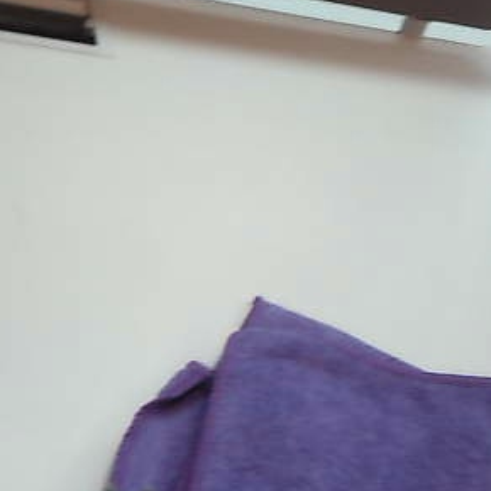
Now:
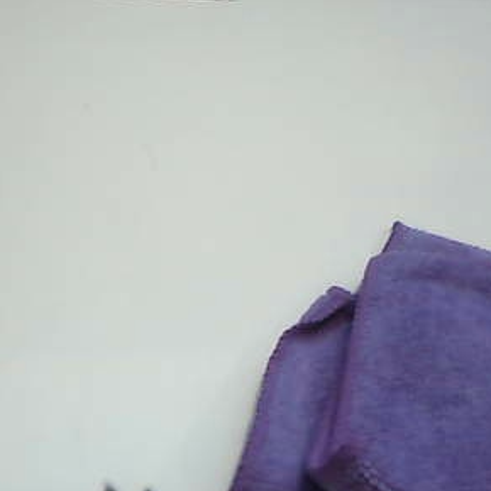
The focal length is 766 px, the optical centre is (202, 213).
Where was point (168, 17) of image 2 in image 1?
[47, 70]
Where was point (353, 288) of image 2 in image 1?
[211, 364]
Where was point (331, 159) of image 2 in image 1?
[198, 229]
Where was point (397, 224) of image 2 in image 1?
[257, 299]
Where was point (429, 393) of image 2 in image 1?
[275, 477]
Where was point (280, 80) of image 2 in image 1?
[154, 144]
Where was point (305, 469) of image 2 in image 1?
out of view
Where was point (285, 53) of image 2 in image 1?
[161, 117]
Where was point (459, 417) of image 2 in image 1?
out of view
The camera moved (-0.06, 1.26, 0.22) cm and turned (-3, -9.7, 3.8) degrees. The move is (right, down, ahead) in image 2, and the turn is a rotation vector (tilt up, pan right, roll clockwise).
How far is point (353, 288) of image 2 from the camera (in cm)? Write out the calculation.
Match in image 1: (211, 364)
Lens distortion: small
With the camera's turn undone = (211, 364) rotated by (3, 9.7, -3.8) degrees = (350, 320)
Parallax in y = 320 - 288 = 32 px
Pixels from centre = 320 - 213 = 107 px
Depth = (focal length * move down - pixels from centre * move ahead) / parallax = (766 * 1.26 - 107 * 0.22) / 32 = (965.16 - 23.54) / 32 = 941.62 / 32 = 29.4 cm
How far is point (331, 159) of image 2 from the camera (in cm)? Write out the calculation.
Match in image 1: (198, 229)
Lens distortion: small
With the camera's turn undone = (198, 229) rotated by (3, 9.7, -3.8) degrees = (329, 185)
Parallax in y = 185 - 159 = 26 px
Pixels from centre = 185 - 213 = -28 px
Depth = (focal length * move down - pixels from centre * move ahead) / parallax = (766 * 1.26 - (-28) * 0.22) / 26 = (965.16 - (-6.16)) / 26 = 971.32 / 26 = 37.4 cm
